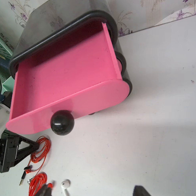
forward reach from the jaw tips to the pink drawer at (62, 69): 188 millimetres.
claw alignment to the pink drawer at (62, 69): Left: 50 millimetres, then up: 50 millimetres.
